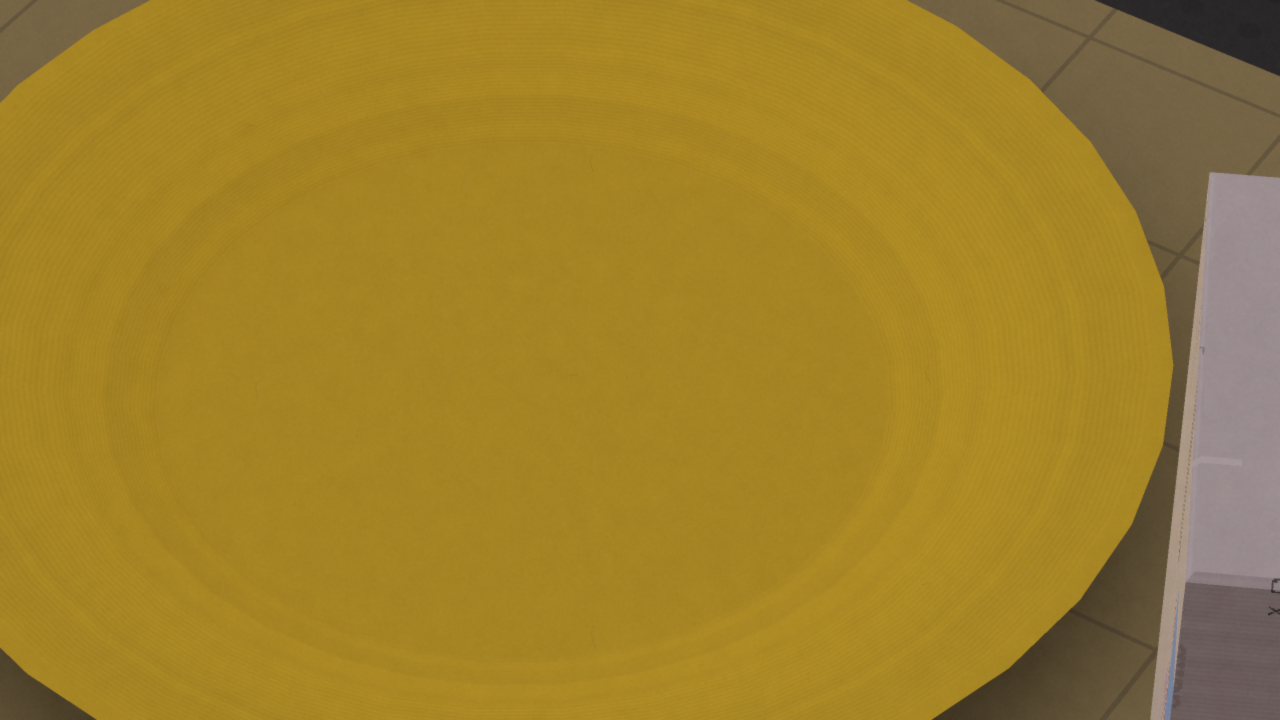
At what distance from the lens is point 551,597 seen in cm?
73.4

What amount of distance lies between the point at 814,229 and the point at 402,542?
0.296ft

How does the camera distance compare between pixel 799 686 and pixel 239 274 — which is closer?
pixel 799 686

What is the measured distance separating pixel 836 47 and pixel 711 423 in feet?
0.254

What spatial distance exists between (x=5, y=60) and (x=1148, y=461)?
206 millimetres

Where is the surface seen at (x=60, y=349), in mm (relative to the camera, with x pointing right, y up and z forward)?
(-86, 2, 761)

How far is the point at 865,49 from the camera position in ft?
2.638

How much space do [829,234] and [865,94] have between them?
26mm

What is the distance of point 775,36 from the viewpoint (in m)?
0.808

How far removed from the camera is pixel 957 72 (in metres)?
0.798

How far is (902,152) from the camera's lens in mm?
791

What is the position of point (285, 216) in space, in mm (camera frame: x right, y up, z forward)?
(-55, 22, 791)

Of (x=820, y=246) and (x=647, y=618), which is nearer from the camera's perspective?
(x=647, y=618)

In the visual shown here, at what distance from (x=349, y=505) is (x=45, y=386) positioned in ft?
0.162

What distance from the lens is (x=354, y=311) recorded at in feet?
2.546

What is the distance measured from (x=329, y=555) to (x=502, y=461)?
0.031 m

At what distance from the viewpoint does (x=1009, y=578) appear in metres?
0.723

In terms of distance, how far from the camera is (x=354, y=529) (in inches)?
29.26

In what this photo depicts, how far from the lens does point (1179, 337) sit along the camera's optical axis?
778 millimetres

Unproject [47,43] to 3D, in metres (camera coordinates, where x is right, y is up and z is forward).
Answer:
(-0.096, 0.051, 0.826)
